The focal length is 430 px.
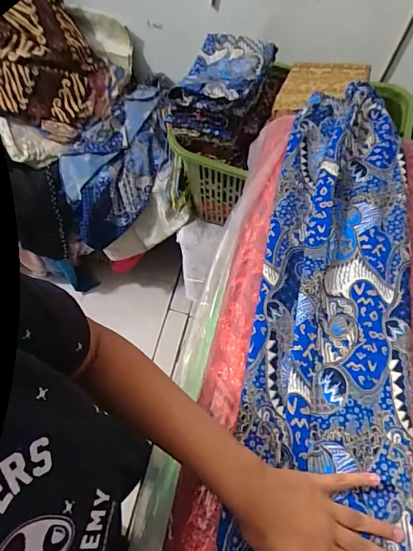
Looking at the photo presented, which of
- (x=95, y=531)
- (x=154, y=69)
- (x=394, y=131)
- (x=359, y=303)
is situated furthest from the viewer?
(x=154, y=69)

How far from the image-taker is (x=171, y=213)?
4.036ft

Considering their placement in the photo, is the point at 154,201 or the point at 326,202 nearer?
the point at 326,202

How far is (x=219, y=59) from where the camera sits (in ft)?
3.262

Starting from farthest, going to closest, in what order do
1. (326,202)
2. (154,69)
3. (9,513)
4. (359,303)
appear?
(154,69), (326,202), (359,303), (9,513)

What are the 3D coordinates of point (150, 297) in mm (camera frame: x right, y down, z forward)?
(-202, 77, 1526)

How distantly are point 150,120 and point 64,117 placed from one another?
239 millimetres

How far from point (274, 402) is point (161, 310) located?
1.118m

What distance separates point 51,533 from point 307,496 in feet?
0.687

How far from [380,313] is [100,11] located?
1.057 m

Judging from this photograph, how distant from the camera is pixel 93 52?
112.7cm

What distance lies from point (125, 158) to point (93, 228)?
0.710 ft

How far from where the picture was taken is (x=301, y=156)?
592mm

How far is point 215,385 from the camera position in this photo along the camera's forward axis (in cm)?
45.5

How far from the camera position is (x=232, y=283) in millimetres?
533

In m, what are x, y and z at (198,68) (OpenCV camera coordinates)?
(-0.018, -0.481, 0.987)

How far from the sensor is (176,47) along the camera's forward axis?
3.688 feet

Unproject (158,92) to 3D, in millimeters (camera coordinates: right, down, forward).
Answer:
(-128, -492, 1145)

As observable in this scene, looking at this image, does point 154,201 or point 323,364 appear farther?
point 154,201

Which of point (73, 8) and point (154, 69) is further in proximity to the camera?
point (154, 69)

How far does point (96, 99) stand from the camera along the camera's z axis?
45.02 inches

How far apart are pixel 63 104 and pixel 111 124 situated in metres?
0.126

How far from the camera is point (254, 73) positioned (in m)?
0.940
